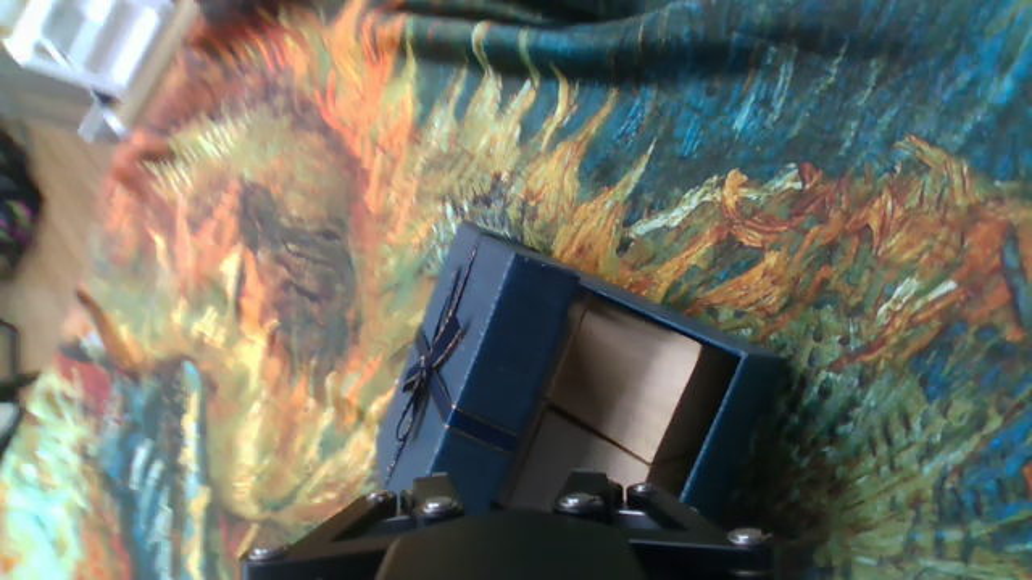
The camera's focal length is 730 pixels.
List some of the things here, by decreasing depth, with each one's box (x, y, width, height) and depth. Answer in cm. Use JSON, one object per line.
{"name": "black object", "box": [0, 130, 42, 149], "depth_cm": 240.0}
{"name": "white plastic object", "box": [3, 0, 170, 98], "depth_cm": 142.8}
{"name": "dark blue gift box", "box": [377, 224, 407, 295], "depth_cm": 30.6}

